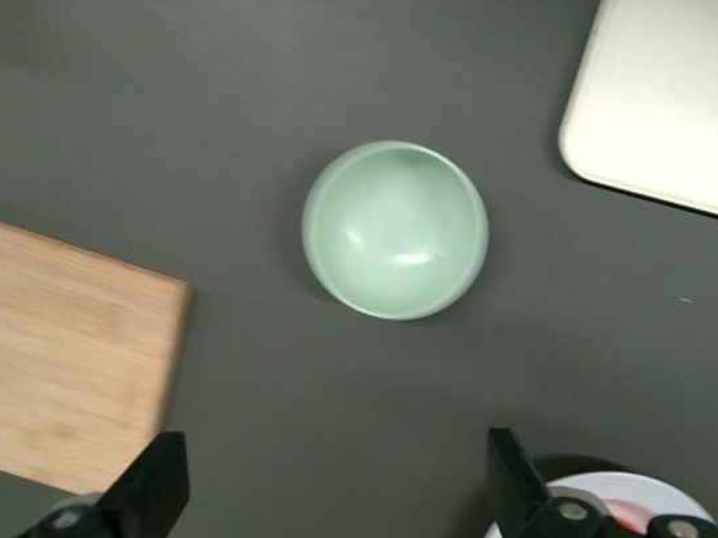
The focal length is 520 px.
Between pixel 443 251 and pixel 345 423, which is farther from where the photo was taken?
pixel 345 423

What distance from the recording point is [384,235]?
43.9 cm

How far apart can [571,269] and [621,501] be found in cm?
21.5

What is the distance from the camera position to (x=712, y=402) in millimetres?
451

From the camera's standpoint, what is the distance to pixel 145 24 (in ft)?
1.415

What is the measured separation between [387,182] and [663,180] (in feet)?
0.741

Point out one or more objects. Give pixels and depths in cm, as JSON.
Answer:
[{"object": "pale green bowl", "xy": [395, 228], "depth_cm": 43.7}, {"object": "plate", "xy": [594, 489], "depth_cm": 44.5}]

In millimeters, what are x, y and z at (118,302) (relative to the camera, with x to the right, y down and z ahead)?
(-216, 30, 464)

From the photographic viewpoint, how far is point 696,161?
407 mm

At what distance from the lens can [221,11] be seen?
424mm

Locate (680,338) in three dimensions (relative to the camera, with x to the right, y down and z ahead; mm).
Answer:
(283, 61, 443)

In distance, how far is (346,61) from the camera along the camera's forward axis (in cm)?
42.4

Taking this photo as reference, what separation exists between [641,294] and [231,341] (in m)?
0.369

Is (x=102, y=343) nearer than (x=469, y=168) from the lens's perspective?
No

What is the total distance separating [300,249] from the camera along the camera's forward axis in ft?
1.500

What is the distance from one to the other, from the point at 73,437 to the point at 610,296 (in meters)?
0.516

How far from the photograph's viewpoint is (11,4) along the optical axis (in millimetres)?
438
